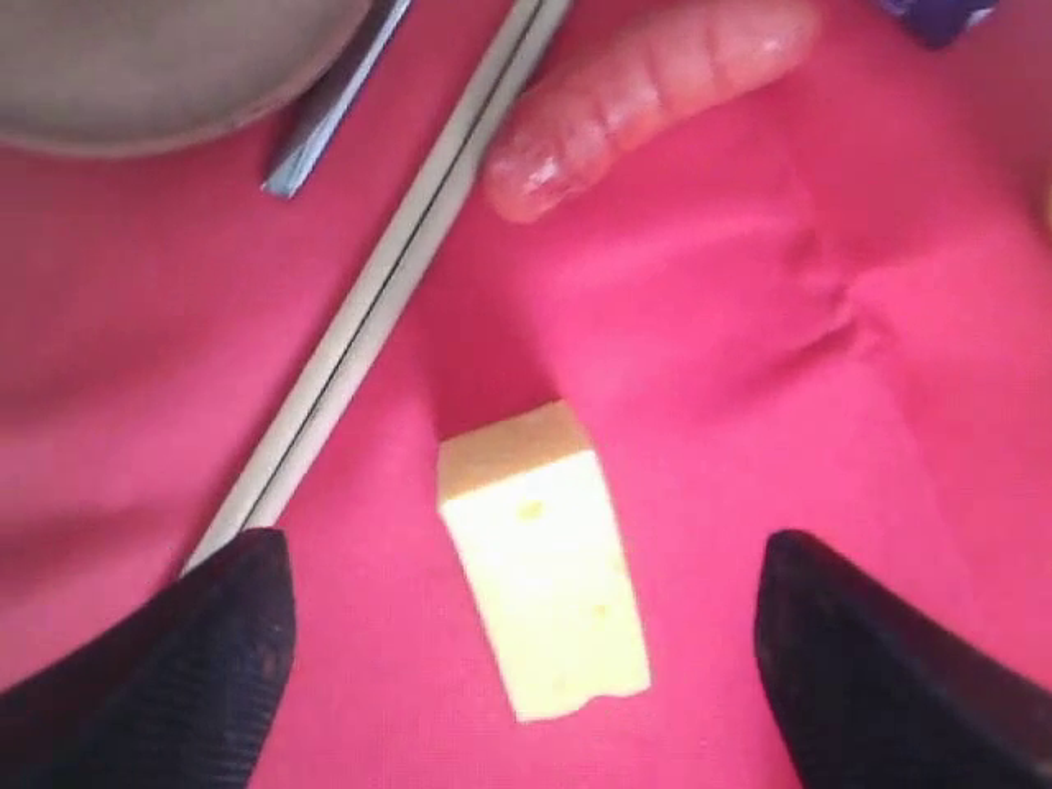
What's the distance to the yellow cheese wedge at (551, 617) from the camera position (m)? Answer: Roughly 0.168 meters.
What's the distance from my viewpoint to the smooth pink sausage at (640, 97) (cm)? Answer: Roughly 19.4 centimeters.
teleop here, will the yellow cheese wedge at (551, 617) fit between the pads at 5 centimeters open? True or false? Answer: True
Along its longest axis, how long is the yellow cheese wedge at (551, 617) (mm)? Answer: Around 65 millimeters long.
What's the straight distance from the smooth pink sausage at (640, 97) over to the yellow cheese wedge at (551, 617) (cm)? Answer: Around 12.1 centimeters.
